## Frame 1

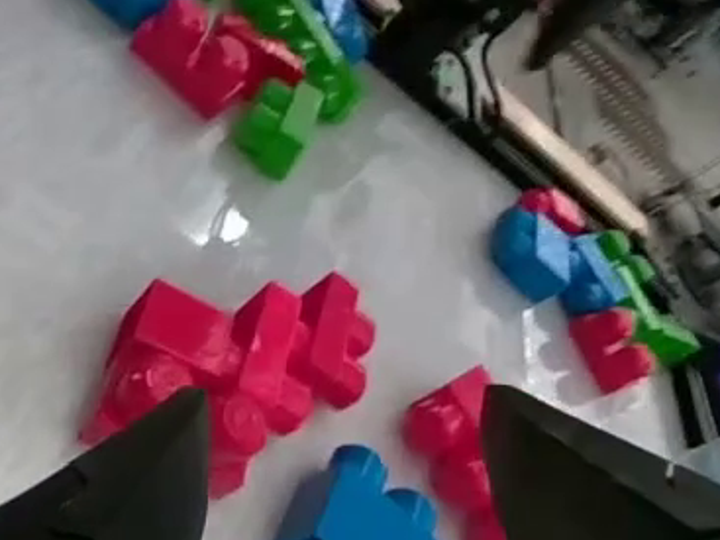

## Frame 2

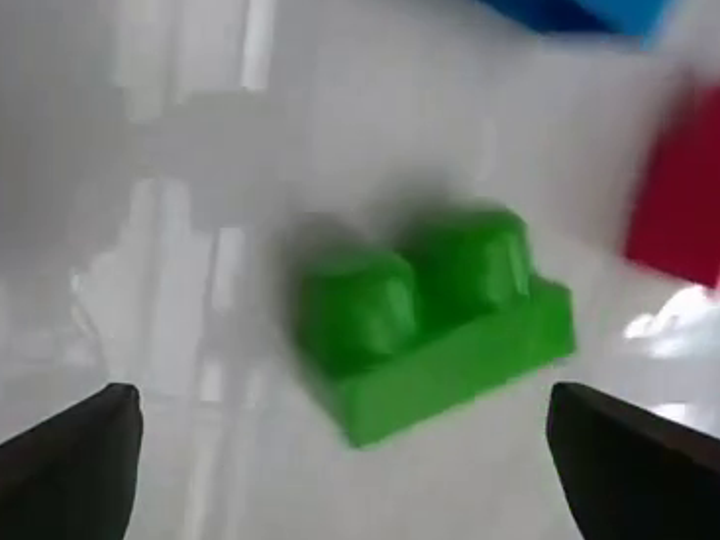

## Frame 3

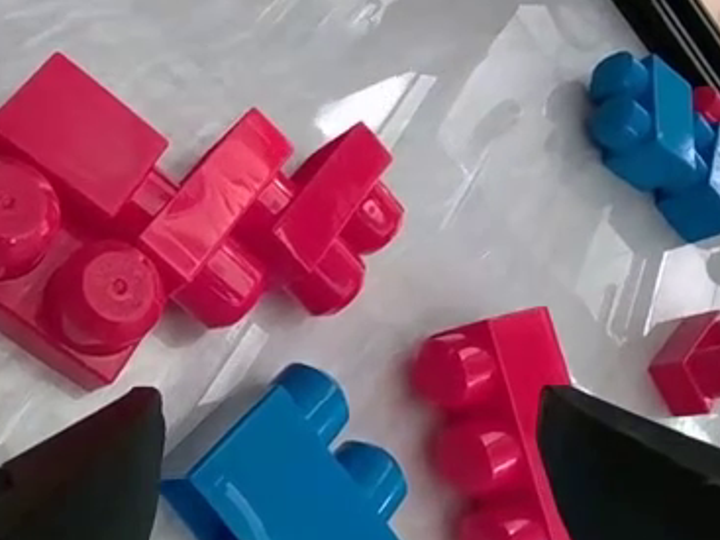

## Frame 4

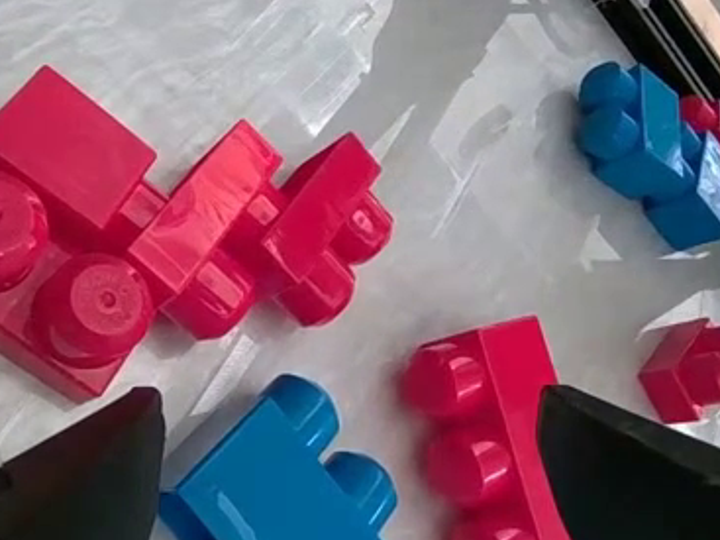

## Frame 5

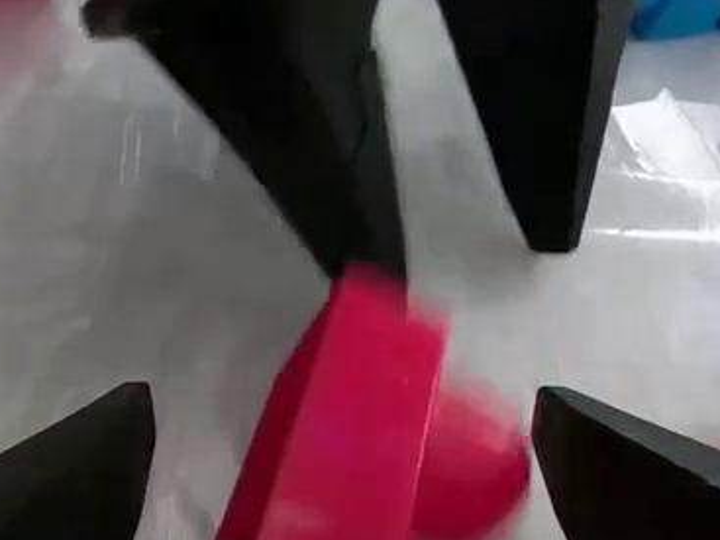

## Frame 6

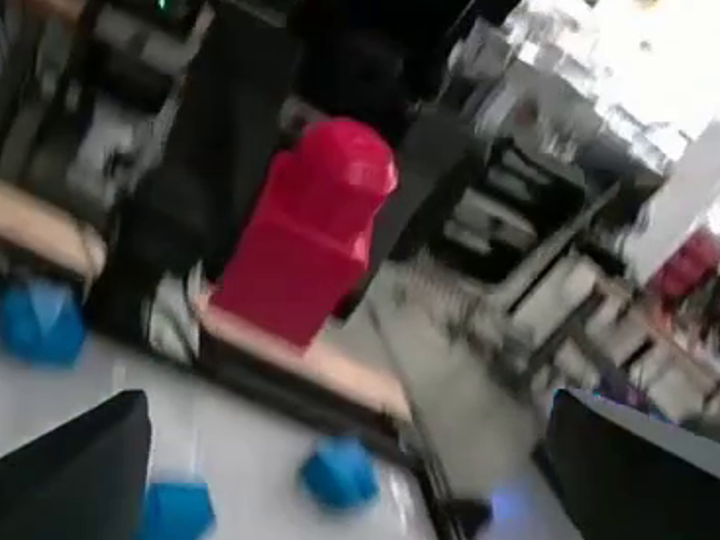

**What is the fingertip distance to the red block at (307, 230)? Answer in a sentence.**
Right now, the red block at (307, 230) is 5.2 centimeters from the gripper tips.

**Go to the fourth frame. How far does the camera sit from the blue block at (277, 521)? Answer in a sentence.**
The distance from the camera to the blue block at (277, 521) is 17.2 centimeters.

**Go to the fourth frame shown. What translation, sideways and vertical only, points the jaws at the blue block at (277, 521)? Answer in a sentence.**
Lining the jaws up with the blue block at (277, 521) requires a translation of 1.2 centimeters left and 5.6 centimeters down.

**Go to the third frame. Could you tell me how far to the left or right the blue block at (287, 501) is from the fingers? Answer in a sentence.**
Lining my fingers up with the blue block at (287, 501) takes a sideways move of 1.0 centimeters left.

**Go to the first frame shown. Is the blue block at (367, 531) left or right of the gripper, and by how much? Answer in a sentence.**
The arm's lateral step to align the jaws with the blue block at (367, 531) is 2.3 centimeters right.

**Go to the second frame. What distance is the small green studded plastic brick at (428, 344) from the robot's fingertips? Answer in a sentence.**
Measured from the fingertips, the small green studded plastic brick at (428, 344) is 4.2 centimeters away.

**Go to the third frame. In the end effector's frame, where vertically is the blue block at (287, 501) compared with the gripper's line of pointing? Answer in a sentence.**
The up/down offset of the blue block at (287, 501) from the tool axis, in the tool frame, is 5.1 centimeters down.

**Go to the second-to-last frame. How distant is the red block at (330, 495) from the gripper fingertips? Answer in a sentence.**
Distance from the claw tips to the red block at (330, 495) is estimated at 3.3 centimeters.

